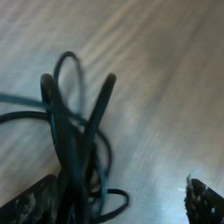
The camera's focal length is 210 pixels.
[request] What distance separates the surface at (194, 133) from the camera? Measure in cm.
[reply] 19 cm
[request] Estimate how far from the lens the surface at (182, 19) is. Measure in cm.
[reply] 20 cm
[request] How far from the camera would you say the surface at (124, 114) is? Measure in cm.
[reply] 18 cm
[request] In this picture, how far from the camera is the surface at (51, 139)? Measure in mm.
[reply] 166 mm
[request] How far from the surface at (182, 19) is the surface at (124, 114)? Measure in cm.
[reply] 11 cm
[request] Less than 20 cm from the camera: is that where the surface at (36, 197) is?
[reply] yes
